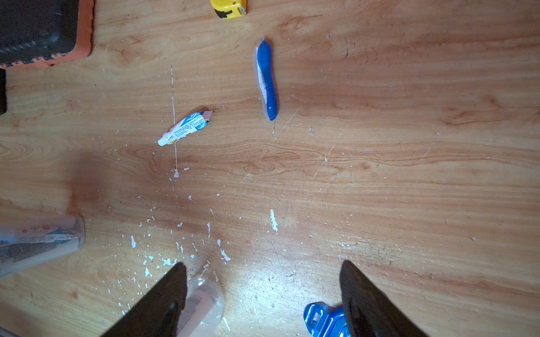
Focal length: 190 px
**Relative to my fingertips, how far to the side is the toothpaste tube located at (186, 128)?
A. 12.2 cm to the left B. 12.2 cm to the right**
A. 12.2 cm to the left

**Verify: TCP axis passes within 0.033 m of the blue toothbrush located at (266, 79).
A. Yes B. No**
B. No

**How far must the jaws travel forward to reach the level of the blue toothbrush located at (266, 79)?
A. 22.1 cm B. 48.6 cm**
A. 22.1 cm

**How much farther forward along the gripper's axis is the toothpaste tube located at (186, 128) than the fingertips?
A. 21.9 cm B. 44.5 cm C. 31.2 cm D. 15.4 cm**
A. 21.9 cm

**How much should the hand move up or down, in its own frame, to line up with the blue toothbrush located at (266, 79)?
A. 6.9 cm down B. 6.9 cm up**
B. 6.9 cm up

